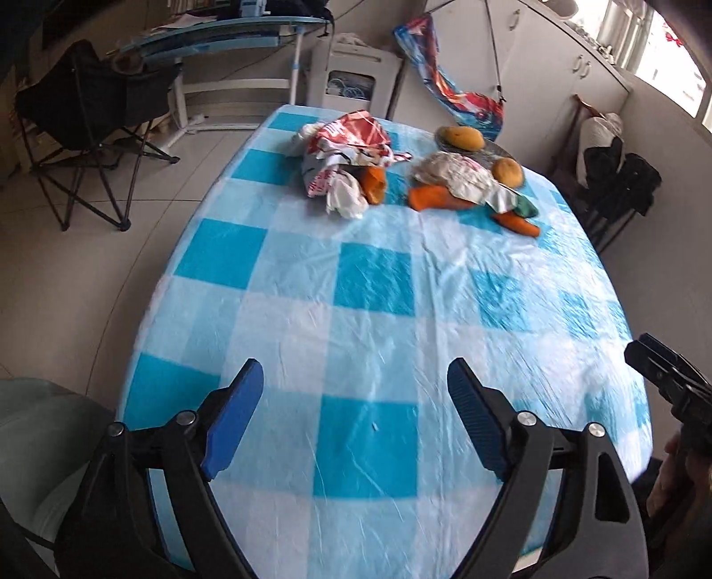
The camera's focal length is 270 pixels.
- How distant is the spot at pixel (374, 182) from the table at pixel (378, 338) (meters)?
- 0.14 m
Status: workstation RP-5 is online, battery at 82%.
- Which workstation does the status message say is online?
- The workstation that is online is RP-5.
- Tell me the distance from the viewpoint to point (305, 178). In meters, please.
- 0.21 m
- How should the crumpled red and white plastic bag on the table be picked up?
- Pinch a loose fold of the bag and lift it slowly so that nothing spills out or tears.
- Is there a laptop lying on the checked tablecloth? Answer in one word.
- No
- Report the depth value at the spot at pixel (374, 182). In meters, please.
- 0.23 m
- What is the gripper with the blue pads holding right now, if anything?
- It isn't holding anything; its jaws are open and empty.
